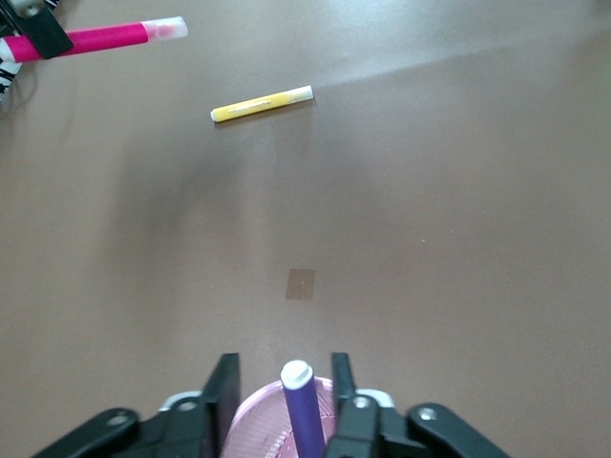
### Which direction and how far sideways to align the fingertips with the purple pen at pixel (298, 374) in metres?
Right by 0.006 meters.

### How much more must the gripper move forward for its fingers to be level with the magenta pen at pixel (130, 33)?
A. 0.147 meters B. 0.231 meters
B.

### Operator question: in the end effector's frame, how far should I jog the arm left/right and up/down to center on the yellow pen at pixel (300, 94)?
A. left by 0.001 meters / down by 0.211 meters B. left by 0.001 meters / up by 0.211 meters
B.

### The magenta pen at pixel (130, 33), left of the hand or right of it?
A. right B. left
B.

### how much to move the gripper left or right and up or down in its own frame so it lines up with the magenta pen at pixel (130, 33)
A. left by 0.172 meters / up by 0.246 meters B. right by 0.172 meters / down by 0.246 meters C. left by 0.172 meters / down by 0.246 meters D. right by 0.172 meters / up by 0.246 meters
A.

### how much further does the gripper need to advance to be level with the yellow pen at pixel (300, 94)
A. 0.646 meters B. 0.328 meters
B.

